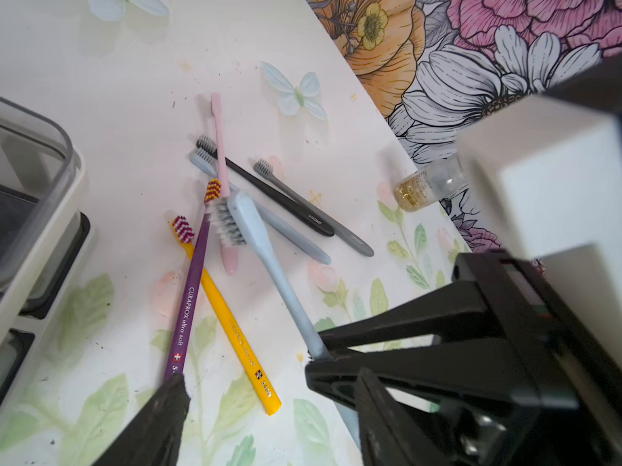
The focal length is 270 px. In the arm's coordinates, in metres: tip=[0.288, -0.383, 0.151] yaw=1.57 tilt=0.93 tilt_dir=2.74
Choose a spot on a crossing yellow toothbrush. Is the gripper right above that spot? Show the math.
Crossing yellow toothbrush: pixel (256, 374)
Where the gripper would land: (188, 364)
Gap right in the image ≈ 0.056 m
Gap up in the image ≈ -0.008 m
Image right, in the arm's axes = (cos(yaw), sin(yaw)) = (cos(1.57), sin(1.57)) = (0.001, 1.000)
Image up, in the arm's axes = (-sin(yaw), cos(yaw)) = (-1.000, 0.001)
Move = gap right · image right + gap up · image up = 0.056 · (0.001, 1.000) + (-0.008) · (-1.000, 0.001) = (0.008, 0.056) m
Goal = tip + move = (0.288, -0.383) + (0.008, 0.056) = (0.296, -0.327) m
Length of the move = √(0.008² + 0.056²) = 0.057 m
Lined up (within 0.02 m)? 0.057 ≥ 0.02, so no
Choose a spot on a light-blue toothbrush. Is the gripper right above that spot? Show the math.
Light-blue toothbrush: pixel (199, 157)
Where the gripper would land: (188, 364)
Gap right in the image ≈ -0.008 m (as if seen from straight overhead; perspective puts the point's pixel right of the landing spot)
Gap up in the image ≈ 0.181 m
Image right, in the arm's axes = (cos(yaw), sin(yaw)) = (cos(1.57), sin(1.57)) = (0.001, 1.000)
Image up, in the arm's axes = (-sin(yaw), cos(yaw)) = (-1.000, 0.001)
Move = gap right · image right + gap up · image up = -0.008 · (0.001, 1.000) + 0.181 · (-1.000, 0.001) = (-0.181, -0.008) m
Goal = tip + move = (0.288, -0.383) + (-0.181, -0.008) = (0.107, -0.391) m
Length of the move = √((-0.181)² + (-0.008)²) = 0.181 m
Lined up (within 0.02 m)? 0.181 ≥ 0.02, so no
